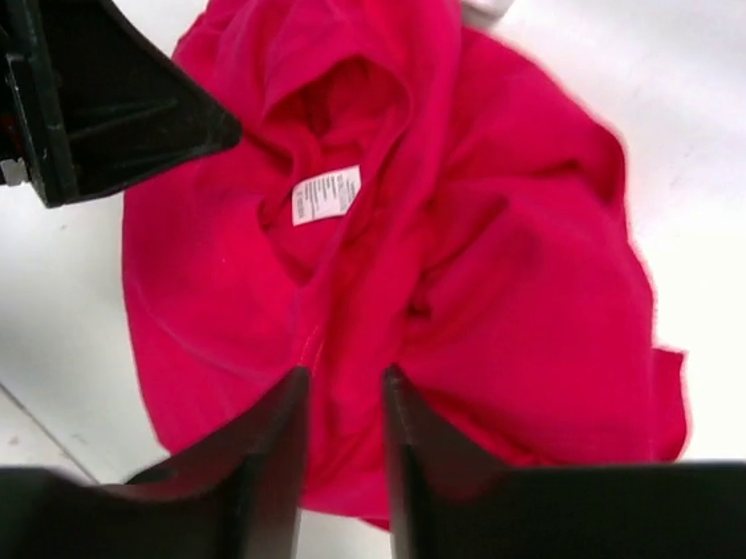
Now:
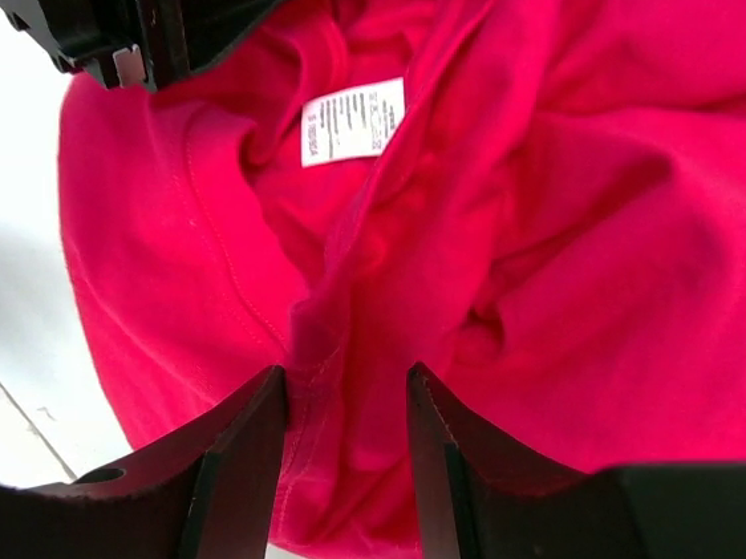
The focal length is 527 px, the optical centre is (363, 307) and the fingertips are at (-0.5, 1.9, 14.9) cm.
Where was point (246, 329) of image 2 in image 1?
[263, 326]
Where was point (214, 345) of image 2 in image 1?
[242, 336]
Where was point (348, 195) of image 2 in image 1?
[326, 240]
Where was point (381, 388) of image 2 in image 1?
[357, 354]
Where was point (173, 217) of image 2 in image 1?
[211, 257]
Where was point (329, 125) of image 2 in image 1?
[311, 197]
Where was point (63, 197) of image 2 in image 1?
[126, 249]
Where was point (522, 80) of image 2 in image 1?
[428, 163]
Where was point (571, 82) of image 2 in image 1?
[460, 163]
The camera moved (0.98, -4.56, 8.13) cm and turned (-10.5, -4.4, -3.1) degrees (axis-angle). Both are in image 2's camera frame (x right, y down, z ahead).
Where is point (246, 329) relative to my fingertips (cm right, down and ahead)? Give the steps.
Same point in image 1: (263, 326)
Lens distortion: small
With the camera's turn undone = (263, 326) rotated by (10.5, 4.4, 3.1) degrees = (305, 225)
Shift in y = 225 - 329 = -104 px
Pixels from centre = 225 - 307 = -82 px
Depth = (focal length * move down - pixels from centre * move ahead) / shift = (527 * (-4.56) - (-82) * 8.13) / (-104) = (-2403.12 - (-666.66)) / (-104) = -1736.46 / (-104) = 16.7 cm
Right of the camera = (x - centre x) * depth / focal length = (246 - 363) * 16.7 / 527 = -3.7 cm
Down from the camera = (y - centre y) * depth / focal length = (329 - 307) * 16.7 / 527 = 0.7 cm
From the fingertips = (right, down, depth) - fingertips = (-3.7, 0.7, 16.7) - (-0.5, 1.9, 14.9) = (-3.2, -1.2, 1.8) cm
Between the fingers? no
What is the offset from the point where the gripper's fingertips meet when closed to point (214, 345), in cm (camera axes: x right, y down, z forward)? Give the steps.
Same point in image 1: (242, 336)
Lens distortion: small
With the camera's turn undone = (242, 336) rotated by (10.5, 4.4, 3.1) degrees = (285, 234)
Shift in y = 234 - 345 = -111 px
Pixels from centre = 234 - 307 = -73 px
Depth = (focal length * move down - pixels from centre * move ahead) / shift = (527 * (-4.56) - (-73) * 8.13) / (-111) = (-2403.12 - (-593.49)) / (-111) = -1809.63 / (-111) = 16.3 cm
Right of the camera = (x - centre x) * depth / focal length = (214 - 363) * 16.3 / 527 = -4.6 cm
Down from the camera = (y - centre y) * depth / focal length = (345 - 307) * 16.3 / 527 = 1.2 cm
From the fingertips = (right, down, depth) - fingertips = (-4.6, 1.2, 16.3) - (-0.5, 1.9, 14.9) = (-4.1, -0.7, 1.4) cm
Between the fingers? maybe
